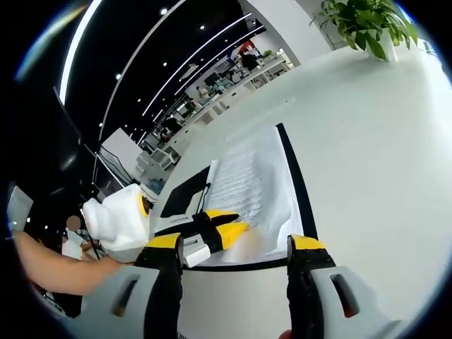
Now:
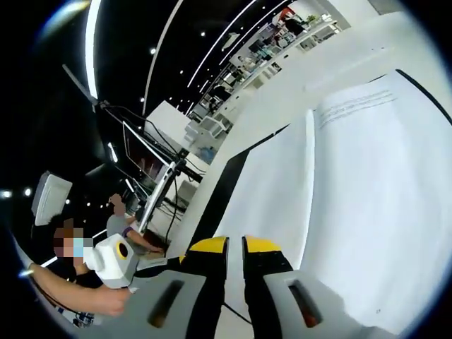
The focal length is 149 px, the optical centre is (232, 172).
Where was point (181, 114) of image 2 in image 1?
[133, 143]
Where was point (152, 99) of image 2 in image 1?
[109, 124]
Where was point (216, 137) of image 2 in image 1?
[165, 169]
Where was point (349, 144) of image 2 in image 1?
[224, 180]
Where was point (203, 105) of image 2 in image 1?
[155, 135]
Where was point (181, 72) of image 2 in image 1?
[139, 100]
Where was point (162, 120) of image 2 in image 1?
[116, 148]
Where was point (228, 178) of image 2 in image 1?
[171, 202]
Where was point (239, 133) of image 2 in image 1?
[181, 170]
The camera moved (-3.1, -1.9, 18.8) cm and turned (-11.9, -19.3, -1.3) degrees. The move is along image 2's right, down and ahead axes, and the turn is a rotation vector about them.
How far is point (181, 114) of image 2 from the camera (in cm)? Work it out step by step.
Same point in image 1: (133, 143)
Lens distortion: too large to triangulate
Depth ≈ 413.0 cm
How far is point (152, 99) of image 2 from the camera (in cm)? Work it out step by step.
Same point in image 1: (109, 124)
Lens distortion: too large to triangulate
Depth ≈ 355.6 cm
